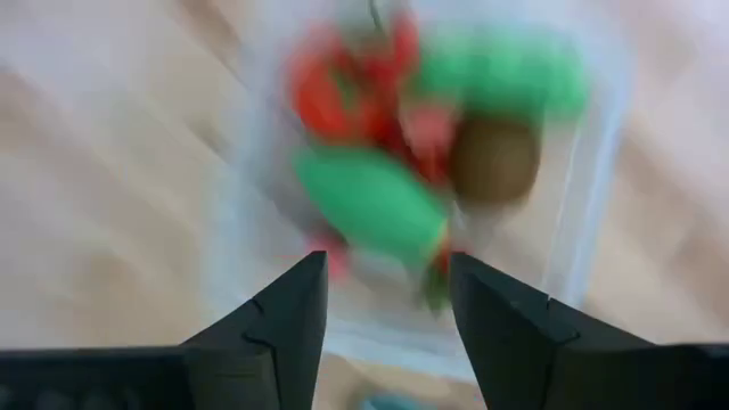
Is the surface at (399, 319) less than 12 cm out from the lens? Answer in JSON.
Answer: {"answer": false}
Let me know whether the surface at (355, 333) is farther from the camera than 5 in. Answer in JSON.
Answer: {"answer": true}
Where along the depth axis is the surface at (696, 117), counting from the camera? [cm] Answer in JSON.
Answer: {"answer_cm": 22.0}
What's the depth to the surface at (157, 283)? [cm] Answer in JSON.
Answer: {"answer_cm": 21.6}
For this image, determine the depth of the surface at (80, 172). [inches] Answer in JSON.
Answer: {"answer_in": 8.3}
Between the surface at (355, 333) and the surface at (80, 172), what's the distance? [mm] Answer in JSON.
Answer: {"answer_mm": 185}
